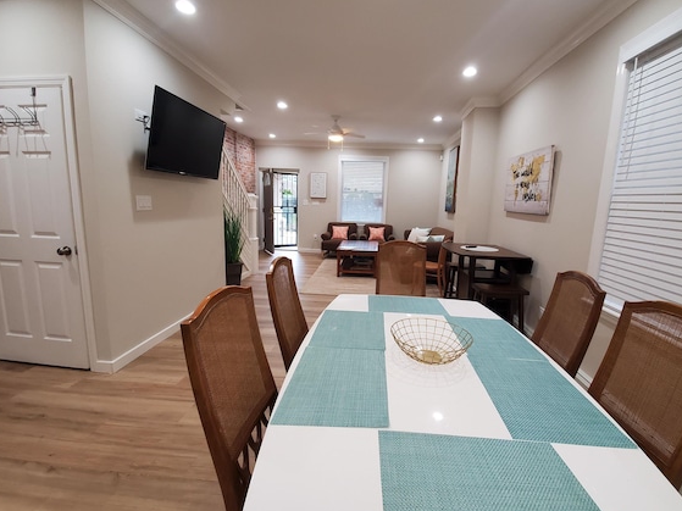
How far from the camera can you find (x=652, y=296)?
1599 millimetres

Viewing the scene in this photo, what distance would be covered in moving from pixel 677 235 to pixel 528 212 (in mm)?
1364

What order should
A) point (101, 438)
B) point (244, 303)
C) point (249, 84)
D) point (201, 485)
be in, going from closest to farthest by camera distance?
point (244, 303) < point (201, 485) < point (101, 438) < point (249, 84)

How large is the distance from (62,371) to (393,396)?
2683mm

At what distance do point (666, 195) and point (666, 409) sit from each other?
54.0 inches

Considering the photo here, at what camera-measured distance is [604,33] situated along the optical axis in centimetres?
194

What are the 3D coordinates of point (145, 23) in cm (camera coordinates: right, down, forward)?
(-152, -181, 232)

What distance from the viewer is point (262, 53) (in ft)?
8.97

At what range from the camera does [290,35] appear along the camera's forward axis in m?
2.44

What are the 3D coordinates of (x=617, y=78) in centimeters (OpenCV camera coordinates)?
(182, -116, 180)

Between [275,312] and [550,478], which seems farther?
[275,312]

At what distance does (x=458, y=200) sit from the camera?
4183mm

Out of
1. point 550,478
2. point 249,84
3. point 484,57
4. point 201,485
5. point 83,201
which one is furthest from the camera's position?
point 249,84

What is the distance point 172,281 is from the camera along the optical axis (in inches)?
111

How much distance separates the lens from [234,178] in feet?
15.3

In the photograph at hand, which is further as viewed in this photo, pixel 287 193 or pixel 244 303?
pixel 287 193

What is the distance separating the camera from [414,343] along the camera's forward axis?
123 centimetres

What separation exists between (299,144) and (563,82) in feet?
18.1

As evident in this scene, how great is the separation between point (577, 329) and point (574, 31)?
242cm

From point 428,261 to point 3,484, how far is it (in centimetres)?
456

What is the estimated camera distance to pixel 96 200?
6.82ft

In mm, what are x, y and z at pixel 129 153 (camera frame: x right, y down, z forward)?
(-1605, -786, 2291)
